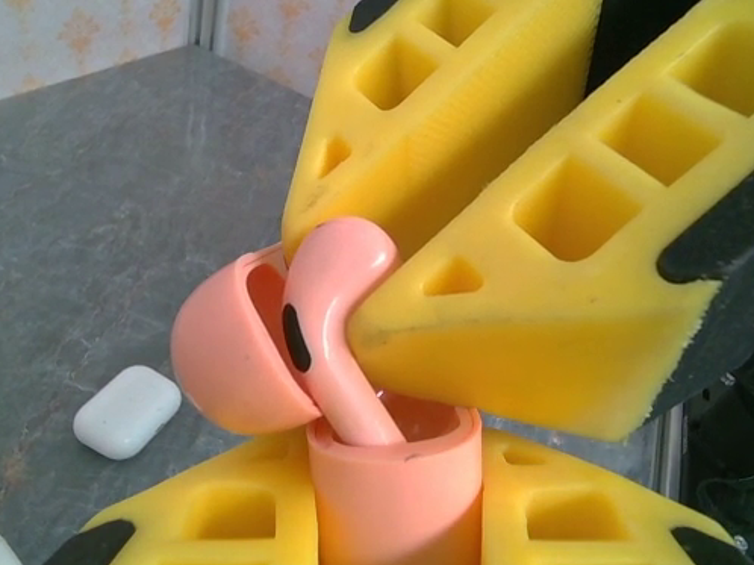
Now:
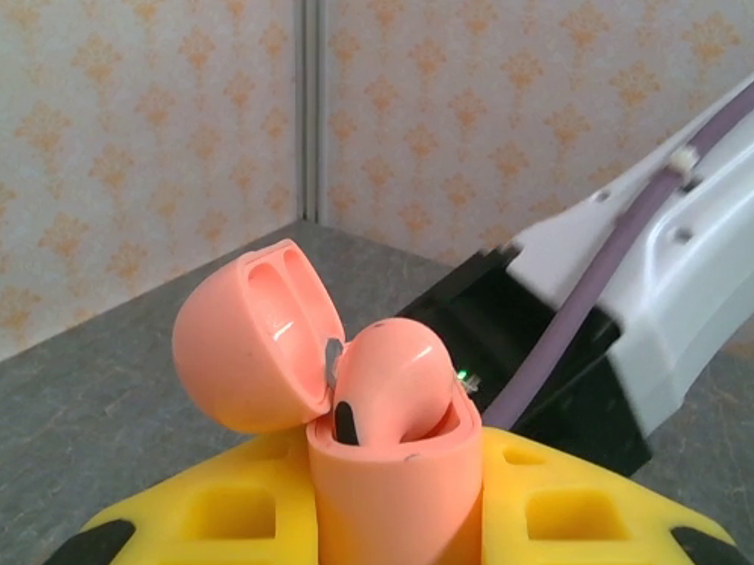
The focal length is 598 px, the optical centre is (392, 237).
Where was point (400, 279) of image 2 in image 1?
[306, 130]
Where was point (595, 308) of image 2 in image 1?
moved
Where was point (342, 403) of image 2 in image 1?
moved
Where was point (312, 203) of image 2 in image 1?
[208, 26]
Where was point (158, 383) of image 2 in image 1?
[2, 218]
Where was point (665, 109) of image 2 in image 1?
out of view
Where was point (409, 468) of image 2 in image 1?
moved
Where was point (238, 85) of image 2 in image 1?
out of view
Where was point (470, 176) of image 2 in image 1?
hidden
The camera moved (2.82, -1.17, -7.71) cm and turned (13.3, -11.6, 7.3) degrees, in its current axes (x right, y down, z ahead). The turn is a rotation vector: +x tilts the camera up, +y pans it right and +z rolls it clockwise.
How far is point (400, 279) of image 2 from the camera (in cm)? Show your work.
Same point in image 1: (306, 130)
Lens distortion: small
With the camera's turn undone = (306, 130) rotated by (-13.3, 11.6, -7.3) degrees = (424, 274)
Parallax in x = 424 - 400 = 24 px
Pixels from centre = 424 - 392 = 32 px
Depth = (focal length * move right - pixels from centre * move ahead) / parallax = (598 * 2.82 - 32 * (-7.71)) / 24 = (1686.36 - (-246.72)) / 24 = 1933.08 / 24 = 80.5 cm
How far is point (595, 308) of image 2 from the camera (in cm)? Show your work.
Same point in image 1: it moved, so can't triangulate
Estimated depth ~ 16.8 cm
